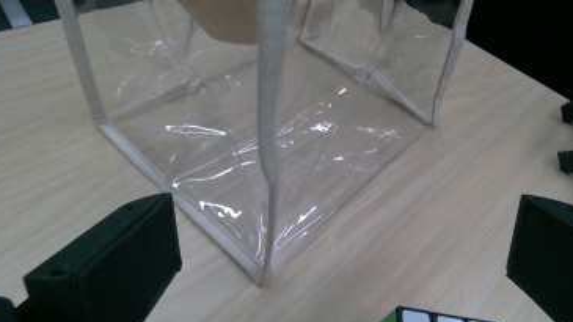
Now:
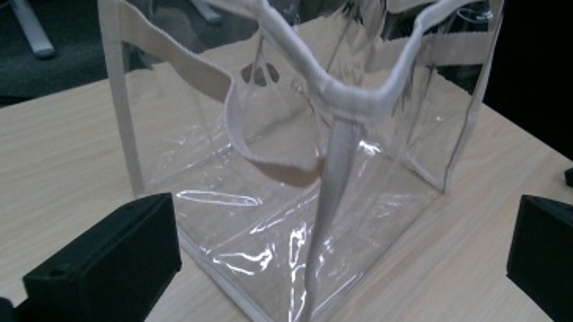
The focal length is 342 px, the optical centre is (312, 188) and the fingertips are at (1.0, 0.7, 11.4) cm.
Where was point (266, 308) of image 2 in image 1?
[237, 234]
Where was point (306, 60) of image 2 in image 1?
out of view
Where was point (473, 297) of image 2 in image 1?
[463, 226]
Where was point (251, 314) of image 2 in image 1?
[221, 241]
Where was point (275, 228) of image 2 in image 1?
[248, 158]
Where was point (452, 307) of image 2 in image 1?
[441, 235]
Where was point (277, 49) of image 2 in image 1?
out of view
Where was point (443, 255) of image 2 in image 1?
[431, 185]
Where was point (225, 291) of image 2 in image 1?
[192, 217]
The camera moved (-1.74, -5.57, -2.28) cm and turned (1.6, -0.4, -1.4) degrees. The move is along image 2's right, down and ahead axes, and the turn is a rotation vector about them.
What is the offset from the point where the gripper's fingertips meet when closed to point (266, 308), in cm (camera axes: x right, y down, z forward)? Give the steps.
Match in image 1: (237, 234)
Lens distortion: small
Without the rotation = (237, 234) rotated by (-1.6, 0.4, 1.4) degrees = (238, 242)
Parallax in y = 242 - 308 = -66 px
Pixels from centre = 242 - 188 = 54 px
Depth = (focal length * move down - pixels from centre * move ahead) / parallax = (342 * (-5.57) - 54 * (-2.28)) / (-66) = (-1904.94 - (-123.12)) / (-66) = -1781.82 / (-66) = 27.0 cm
Right of the camera = (x - centre x) * depth / focal length = (266 - 312) * 27.0 / 342 = -3.6 cm
Down from the camera = (y - centre y) * depth / focal length = (308 - 188) * 27.0 / 342 = 9.5 cm
Offset = (right, down, depth) - fingertips = (-3.6, 9.5, 27.0) - (1.0, 0.7, 11.4) = (-4.6, 8.8, 15.6) cm
Would the fingertips close on that exact spot? no
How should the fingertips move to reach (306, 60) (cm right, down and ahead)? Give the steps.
Match in image 1: out of view, so can't triangulate
Estimated depth ≈ 12.4 cm
Right of the camera = (x - centre x) * depth / focal length = (306 - 312) * 12.4 / 342 = -0.2 cm
Down from the camera = (y - centre y) * depth / focal length = (60 - 188) * 12.4 / 342 = -4.6 cm
Offset = (right, down, depth) - fingertips = (-0.2, -4.6, 12.4) - (1.0, 0.7, 11.4) = (-1.2, -5.3, 1.0) cm
Would the fingertips close on that exact spot? no
